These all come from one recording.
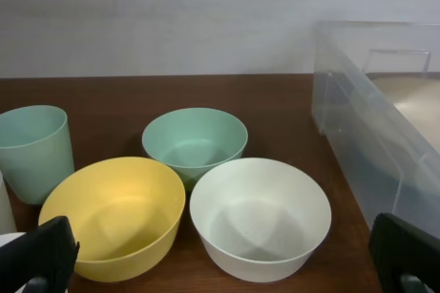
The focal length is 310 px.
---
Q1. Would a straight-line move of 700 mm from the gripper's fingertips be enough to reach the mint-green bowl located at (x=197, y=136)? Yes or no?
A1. yes

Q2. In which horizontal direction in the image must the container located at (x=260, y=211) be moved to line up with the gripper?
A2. left

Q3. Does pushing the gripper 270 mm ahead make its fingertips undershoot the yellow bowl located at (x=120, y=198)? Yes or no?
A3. no

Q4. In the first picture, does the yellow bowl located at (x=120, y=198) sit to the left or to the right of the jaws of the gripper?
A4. left

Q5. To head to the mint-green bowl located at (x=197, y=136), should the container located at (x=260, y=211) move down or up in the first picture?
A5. up

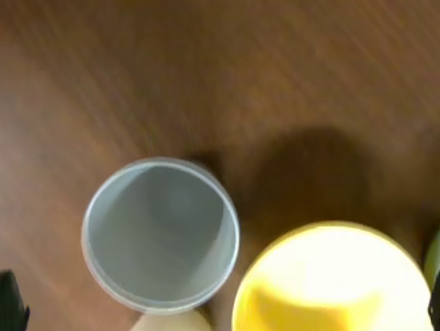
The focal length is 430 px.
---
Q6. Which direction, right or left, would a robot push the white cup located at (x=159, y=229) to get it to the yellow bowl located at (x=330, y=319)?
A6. right

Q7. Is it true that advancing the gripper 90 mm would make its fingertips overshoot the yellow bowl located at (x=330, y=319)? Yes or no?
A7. no

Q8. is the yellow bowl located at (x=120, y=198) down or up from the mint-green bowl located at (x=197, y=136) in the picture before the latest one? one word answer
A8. down

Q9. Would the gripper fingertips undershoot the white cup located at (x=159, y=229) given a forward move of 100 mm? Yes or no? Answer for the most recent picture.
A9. yes

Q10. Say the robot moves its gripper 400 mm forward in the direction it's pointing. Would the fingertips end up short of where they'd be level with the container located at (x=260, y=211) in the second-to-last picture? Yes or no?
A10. no

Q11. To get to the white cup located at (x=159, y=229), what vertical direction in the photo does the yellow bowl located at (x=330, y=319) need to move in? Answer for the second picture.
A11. up

